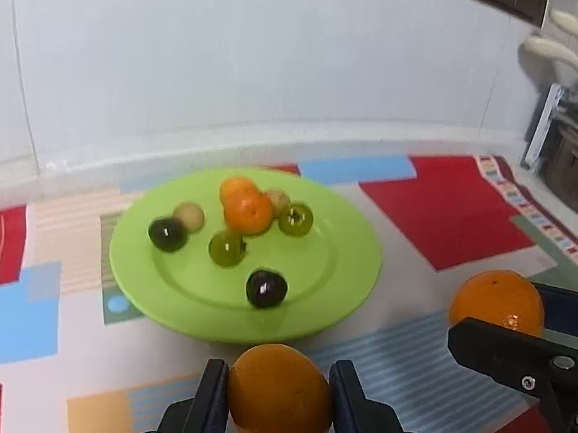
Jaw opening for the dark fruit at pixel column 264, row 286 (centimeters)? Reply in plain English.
The span of the dark fruit at pixel column 264, row 286 from edge to edge is 2.7 centimeters.
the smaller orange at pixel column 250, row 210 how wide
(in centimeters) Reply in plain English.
A gripper closing on the smaller orange at pixel column 250, row 210 needs an opening of about 4.1 centimeters.
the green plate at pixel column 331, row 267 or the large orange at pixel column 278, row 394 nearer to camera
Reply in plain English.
Of the green plate at pixel column 331, row 267 and the large orange at pixel column 278, row 394, the camera is closer to the large orange.
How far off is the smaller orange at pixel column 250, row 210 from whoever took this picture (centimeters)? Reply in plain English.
Along the camera's viewing axis, the smaller orange at pixel column 250, row 210 is 30.5 centimeters out.
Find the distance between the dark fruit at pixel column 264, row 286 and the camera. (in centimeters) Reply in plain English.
The camera sees the dark fruit at pixel column 264, row 286 at a depth of 25.3 centimeters.
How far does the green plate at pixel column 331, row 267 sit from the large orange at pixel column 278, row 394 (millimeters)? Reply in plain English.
Measured in 3D, the distance from the large orange at pixel column 278, row 394 to the green plate at pixel column 331, row 267 is 199 millimeters.
